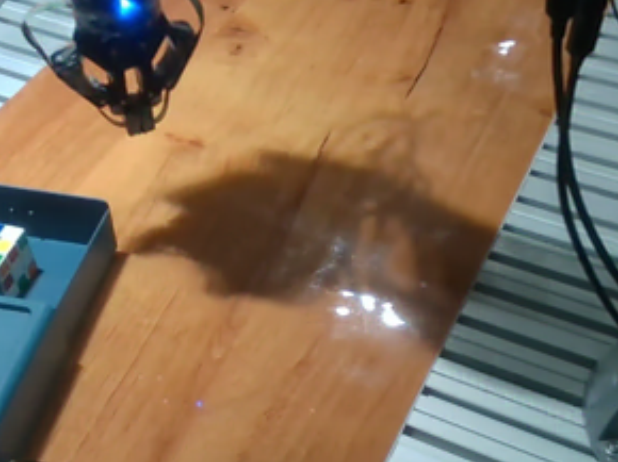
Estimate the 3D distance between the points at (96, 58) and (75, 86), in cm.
3.2
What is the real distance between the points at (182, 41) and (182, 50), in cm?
0.8
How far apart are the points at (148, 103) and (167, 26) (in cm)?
8.1
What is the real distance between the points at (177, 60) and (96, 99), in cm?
8.1
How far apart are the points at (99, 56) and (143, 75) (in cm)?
4.5
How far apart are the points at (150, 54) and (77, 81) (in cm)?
6.9
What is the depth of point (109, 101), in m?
0.900
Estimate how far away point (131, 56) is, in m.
0.870
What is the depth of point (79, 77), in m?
0.867
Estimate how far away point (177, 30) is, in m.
0.877
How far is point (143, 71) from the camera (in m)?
0.879
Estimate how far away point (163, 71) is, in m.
0.911
